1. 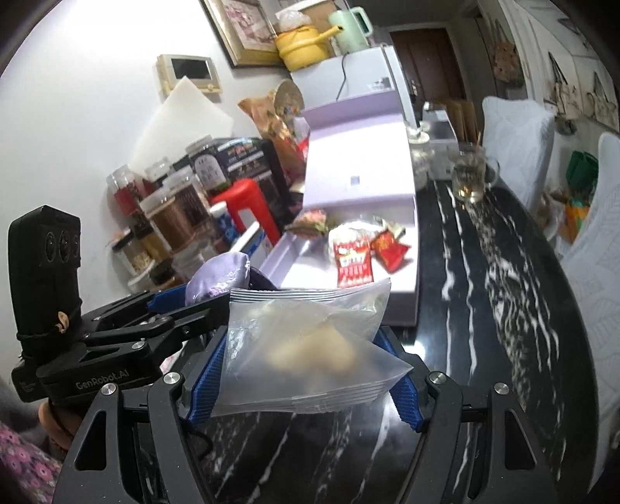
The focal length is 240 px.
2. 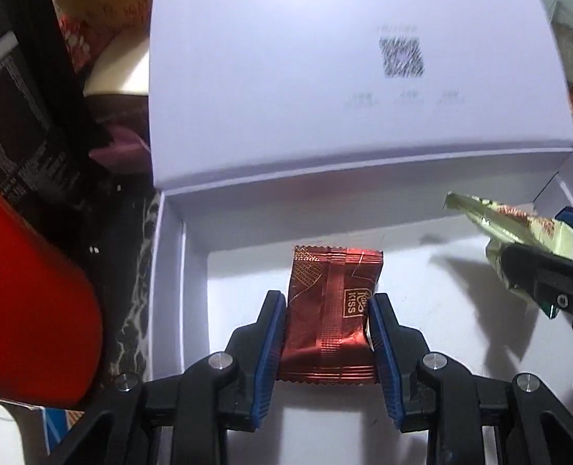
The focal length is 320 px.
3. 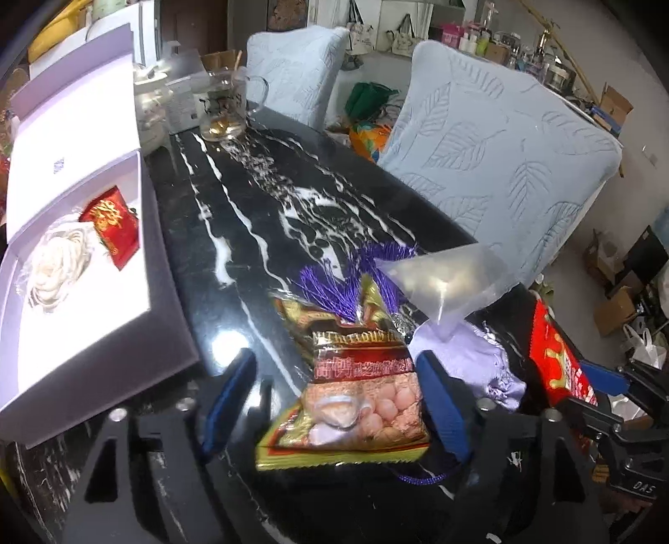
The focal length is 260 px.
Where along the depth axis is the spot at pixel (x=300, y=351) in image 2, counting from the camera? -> 4 inches
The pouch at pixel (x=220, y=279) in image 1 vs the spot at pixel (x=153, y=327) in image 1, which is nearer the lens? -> the spot at pixel (x=153, y=327) in image 1
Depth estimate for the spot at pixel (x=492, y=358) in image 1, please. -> 7 inches
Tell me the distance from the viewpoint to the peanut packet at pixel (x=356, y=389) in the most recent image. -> 3 inches
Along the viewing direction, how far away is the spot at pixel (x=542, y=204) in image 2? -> 6 inches
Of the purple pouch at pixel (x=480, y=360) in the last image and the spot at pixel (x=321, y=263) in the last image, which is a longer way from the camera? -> the spot at pixel (x=321, y=263) in the last image
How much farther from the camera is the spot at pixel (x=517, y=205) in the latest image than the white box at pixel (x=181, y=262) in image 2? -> 8 inches
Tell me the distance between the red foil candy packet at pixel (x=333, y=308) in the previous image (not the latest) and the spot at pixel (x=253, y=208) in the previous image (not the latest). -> 2 inches
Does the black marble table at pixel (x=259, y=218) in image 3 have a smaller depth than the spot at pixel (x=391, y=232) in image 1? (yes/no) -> yes
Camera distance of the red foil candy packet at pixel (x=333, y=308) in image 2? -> 5 inches
